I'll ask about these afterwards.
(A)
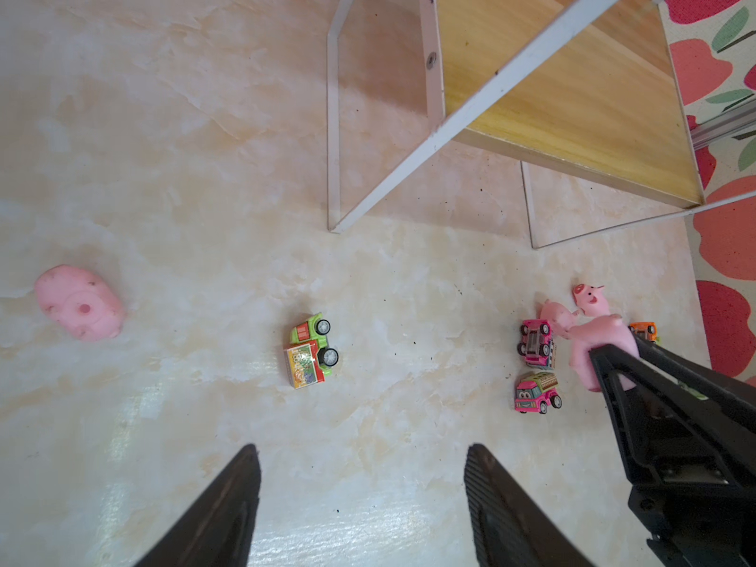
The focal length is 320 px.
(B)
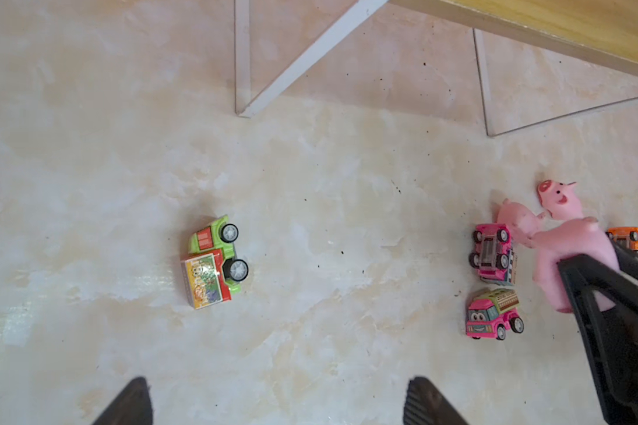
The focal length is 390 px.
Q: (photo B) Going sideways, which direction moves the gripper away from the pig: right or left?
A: left
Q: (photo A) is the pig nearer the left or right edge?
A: right
